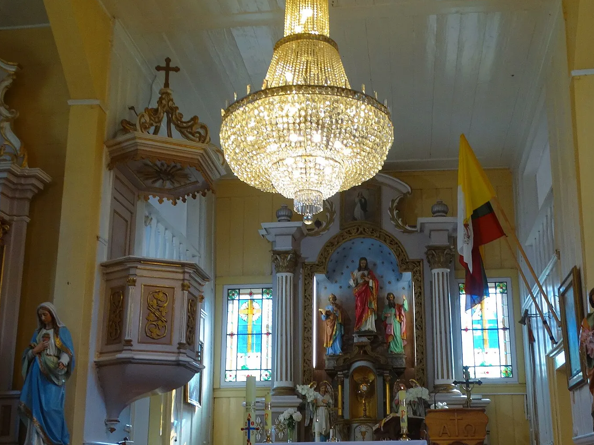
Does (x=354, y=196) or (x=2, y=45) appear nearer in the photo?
(x=2, y=45)

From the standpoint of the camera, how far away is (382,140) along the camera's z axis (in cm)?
614

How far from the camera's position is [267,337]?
11.5m

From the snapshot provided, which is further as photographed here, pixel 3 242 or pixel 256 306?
pixel 256 306

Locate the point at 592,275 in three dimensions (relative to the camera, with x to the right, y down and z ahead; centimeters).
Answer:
(241, 44, 650)

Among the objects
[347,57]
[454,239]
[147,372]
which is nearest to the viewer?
[147,372]

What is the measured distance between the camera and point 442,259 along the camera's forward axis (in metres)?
10.8

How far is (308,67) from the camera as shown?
239 inches

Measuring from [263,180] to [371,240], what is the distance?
512 cm

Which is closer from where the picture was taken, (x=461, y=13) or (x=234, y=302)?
(x=461, y=13)

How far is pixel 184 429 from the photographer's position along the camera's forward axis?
32.5 ft

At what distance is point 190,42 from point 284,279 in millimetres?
3626

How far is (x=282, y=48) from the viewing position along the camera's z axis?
20.4ft

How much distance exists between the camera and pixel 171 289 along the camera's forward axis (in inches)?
296

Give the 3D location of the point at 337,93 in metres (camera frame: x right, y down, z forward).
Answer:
(0.29, -0.91, 5.71)

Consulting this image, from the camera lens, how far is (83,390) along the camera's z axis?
276 inches

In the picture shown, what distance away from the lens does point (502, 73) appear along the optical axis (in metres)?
9.38

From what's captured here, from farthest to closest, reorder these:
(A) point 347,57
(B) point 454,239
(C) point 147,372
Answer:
(B) point 454,239 → (A) point 347,57 → (C) point 147,372

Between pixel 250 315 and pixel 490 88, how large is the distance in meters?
4.62

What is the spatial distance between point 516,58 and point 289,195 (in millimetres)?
4172

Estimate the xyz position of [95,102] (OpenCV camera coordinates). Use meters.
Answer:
(-1.87, -1.11, 7.61)

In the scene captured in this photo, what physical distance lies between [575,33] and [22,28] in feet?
17.5

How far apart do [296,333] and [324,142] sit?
17.9 ft
